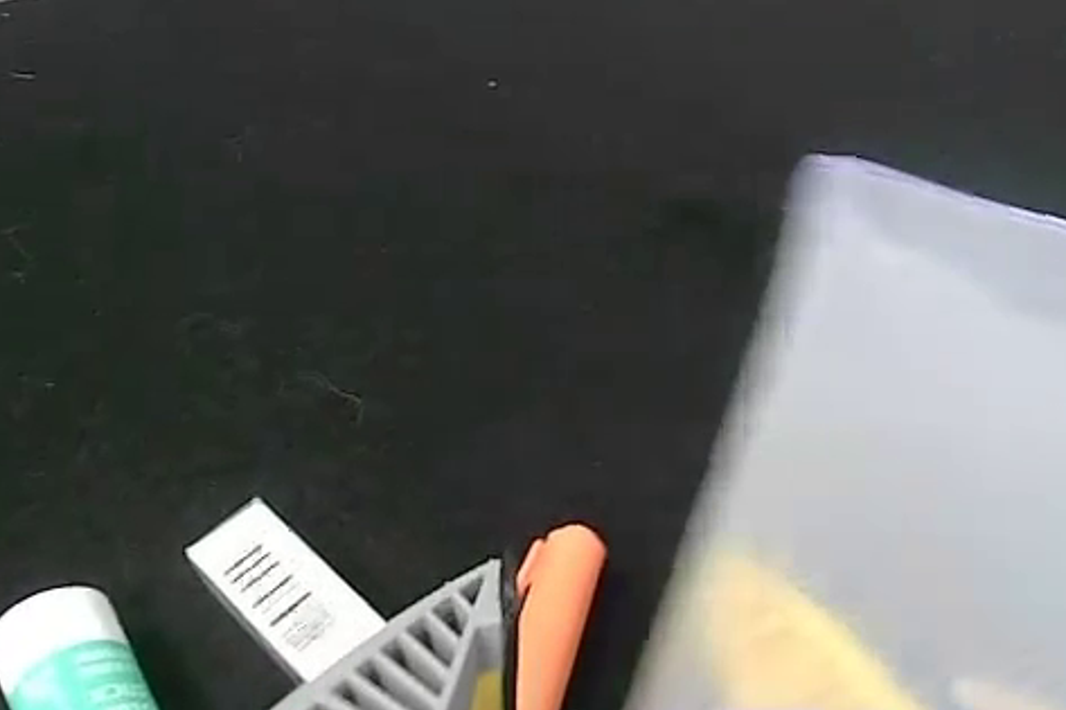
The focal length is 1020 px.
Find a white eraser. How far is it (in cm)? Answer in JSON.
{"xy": [280, 584], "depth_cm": 18.4}
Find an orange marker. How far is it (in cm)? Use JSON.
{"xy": [542, 650], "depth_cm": 18.6}
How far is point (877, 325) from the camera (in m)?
0.25
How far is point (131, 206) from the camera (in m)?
0.27
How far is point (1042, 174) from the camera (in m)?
0.29
